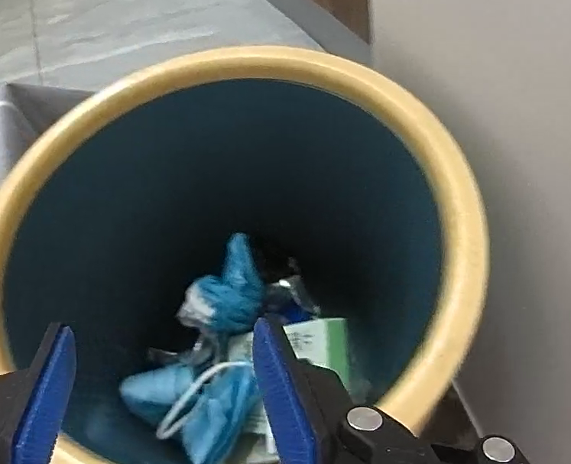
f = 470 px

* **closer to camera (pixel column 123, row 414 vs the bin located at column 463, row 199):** the bin located at column 463, row 199
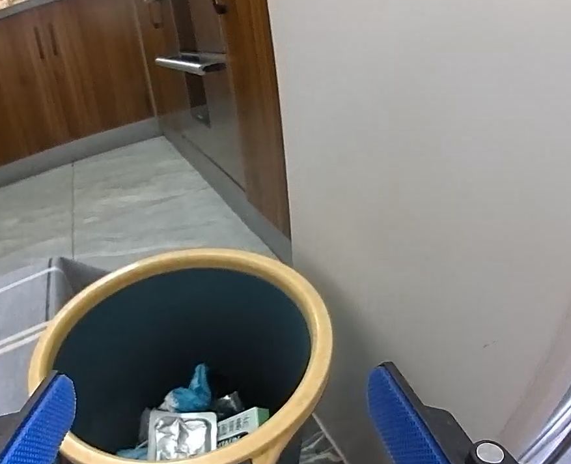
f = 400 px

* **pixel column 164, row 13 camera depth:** 41.1 in
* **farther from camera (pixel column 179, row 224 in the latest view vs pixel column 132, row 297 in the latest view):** pixel column 179, row 224 in the latest view
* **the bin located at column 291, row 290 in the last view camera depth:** 14.0 in
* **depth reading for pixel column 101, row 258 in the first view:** 11.8 in
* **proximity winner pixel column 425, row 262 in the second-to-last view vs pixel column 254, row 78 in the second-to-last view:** pixel column 425, row 262 in the second-to-last view
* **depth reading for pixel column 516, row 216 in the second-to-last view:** 9.0 in
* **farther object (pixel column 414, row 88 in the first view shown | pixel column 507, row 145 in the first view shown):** pixel column 414, row 88 in the first view shown
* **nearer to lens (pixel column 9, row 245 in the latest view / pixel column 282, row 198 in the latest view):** pixel column 282, row 198 in the latest view
